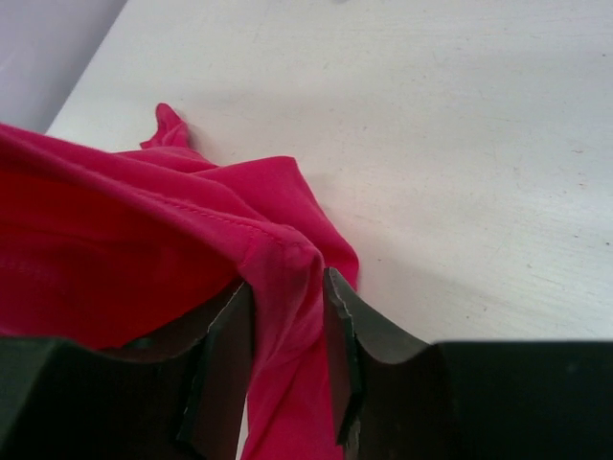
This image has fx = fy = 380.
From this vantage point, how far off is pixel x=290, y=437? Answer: 0.231 m, roughly.
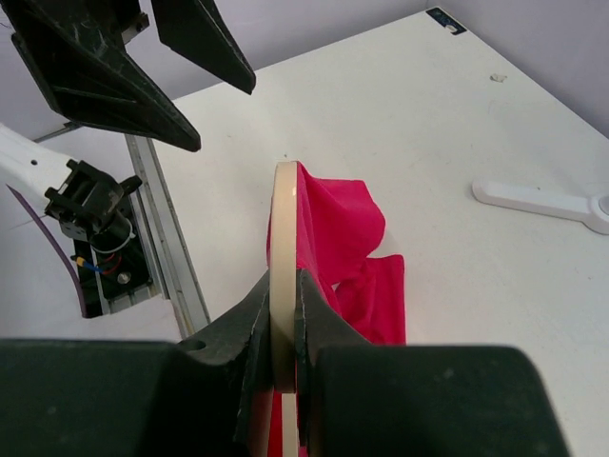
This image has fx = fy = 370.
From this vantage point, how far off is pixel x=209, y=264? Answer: 0.554 m, roughly.
